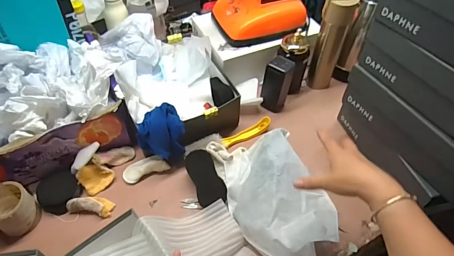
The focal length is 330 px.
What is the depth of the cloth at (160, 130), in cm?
73.8
